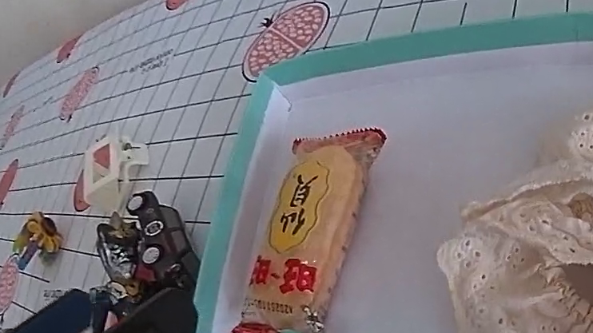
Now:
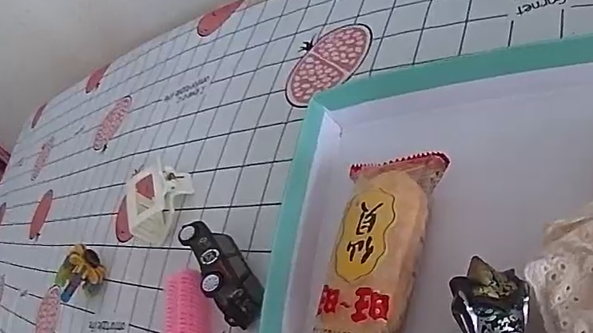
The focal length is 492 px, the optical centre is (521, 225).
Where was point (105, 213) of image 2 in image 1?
[65, 183]
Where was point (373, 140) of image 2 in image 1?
[318, 114]
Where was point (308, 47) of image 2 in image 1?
[268, 23]
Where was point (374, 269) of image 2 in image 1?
[304, 240]
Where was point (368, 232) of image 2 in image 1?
[302, 204]
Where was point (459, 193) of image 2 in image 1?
[394, 169]
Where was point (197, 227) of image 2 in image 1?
[145, 197]
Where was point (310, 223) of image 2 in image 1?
[252, 196]
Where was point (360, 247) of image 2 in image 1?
[292, 218]
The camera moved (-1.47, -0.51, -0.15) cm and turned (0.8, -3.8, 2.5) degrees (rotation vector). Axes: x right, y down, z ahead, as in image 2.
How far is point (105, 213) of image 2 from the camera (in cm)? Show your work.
Match in image 1: (65, 183)
Lens distortion: too large to triangulate
Depth by eye ≈ 32.1 cm
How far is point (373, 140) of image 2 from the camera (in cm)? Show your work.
Match in image 1: (318, 114)
Lens distortion: too large to triangulate
Depth by eye ≈ 24.9 cm
